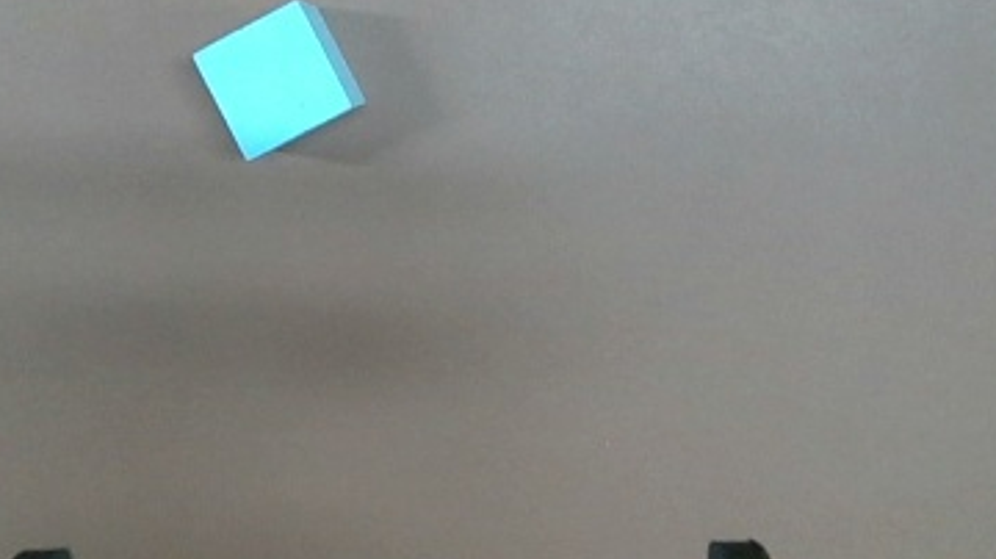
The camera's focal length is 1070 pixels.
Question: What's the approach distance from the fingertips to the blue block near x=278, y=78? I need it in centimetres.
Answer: 36.6 centimetres.

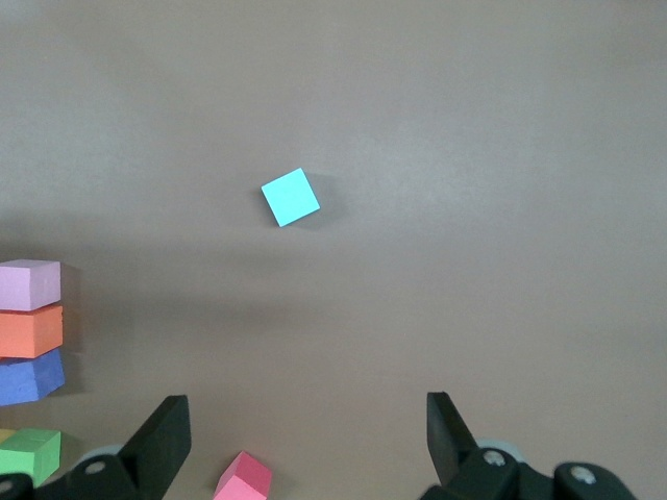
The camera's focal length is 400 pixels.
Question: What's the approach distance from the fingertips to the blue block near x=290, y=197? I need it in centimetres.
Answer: 37.8 centimetres.

